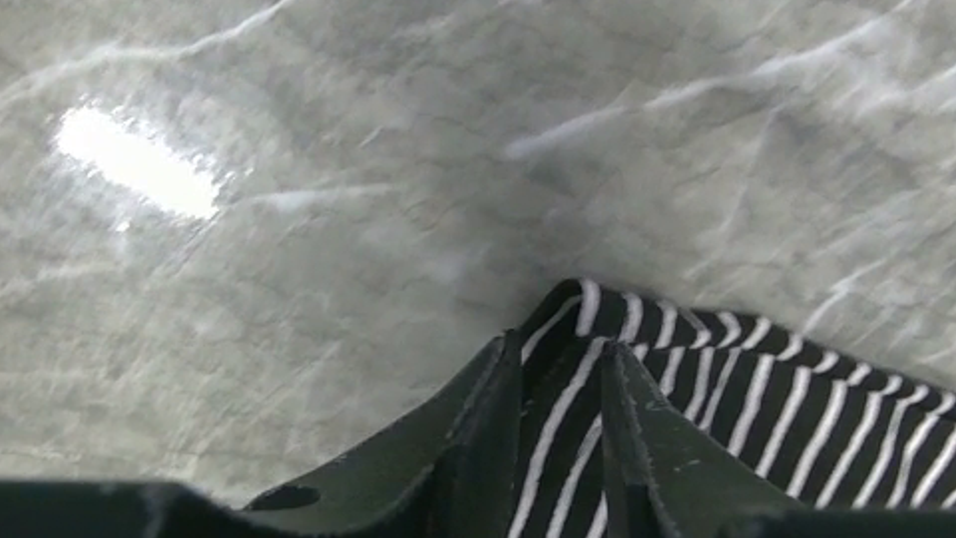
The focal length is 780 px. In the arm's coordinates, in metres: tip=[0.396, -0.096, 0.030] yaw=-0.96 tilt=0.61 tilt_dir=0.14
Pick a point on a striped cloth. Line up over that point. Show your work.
Striped cloth: pixel (847, 433)
Going straight down, the gripper lands at: (539, 323)
Error right in the image ≈ 0.079 m
Error up in the image ≈ -0.039 m
Image right, in the arm's axes = (cos(yaw), sin(yaw)) = (cos(-0.96), sin(-0.96)) = (0.574, -0.819)
Image up, in the arm's axes = (-sin(yaw), cos(yaw)) = (0.819, 0.574)
Move = error right × image right + error up × image up = 0.079 × (0.574, -0.819) + (-0.039) × (0.819, 0.574) = (0.013, -0.087) m
Target = tip + move = (0.396, -0.096) + (0.013, -0.087) = (0.409, -0.183) m
Length of the move = √(0.013² + (-0.087)²) = 0.088 m
Lined up already (within 0.02 m)? 0.088 ≥ 0.02, so no
